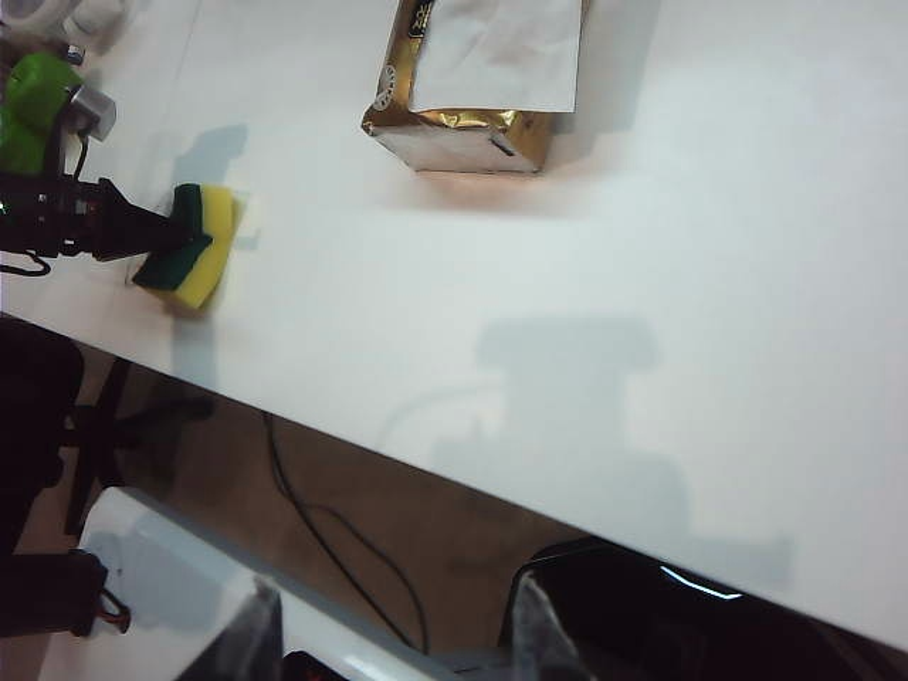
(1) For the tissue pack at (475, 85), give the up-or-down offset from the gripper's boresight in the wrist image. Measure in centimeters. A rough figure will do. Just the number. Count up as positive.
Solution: 2
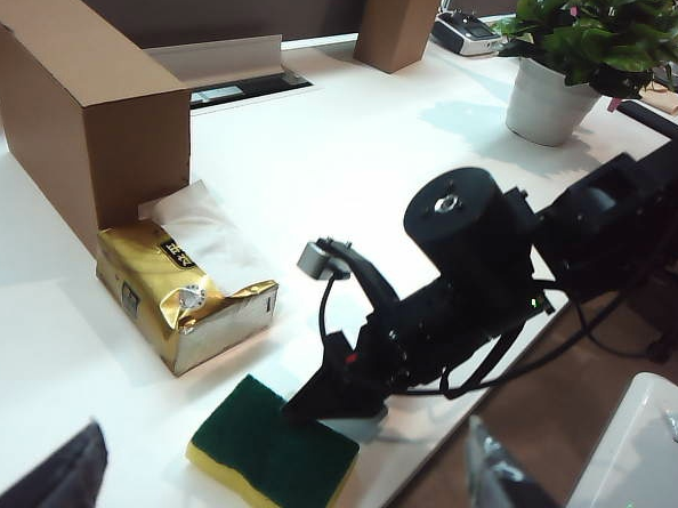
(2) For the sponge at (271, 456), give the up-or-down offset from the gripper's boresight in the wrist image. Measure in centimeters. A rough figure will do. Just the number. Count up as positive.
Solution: -23
